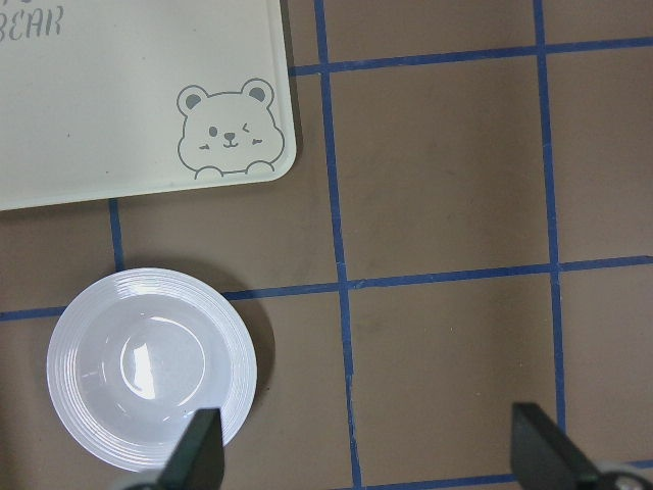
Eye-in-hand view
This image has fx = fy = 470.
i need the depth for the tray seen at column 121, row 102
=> 0.514 m
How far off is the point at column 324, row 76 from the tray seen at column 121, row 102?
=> 0.222 m
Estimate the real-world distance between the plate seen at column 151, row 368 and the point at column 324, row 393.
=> 0.197 m
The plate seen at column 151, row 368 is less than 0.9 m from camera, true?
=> yes
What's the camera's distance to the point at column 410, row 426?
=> 0.545 m
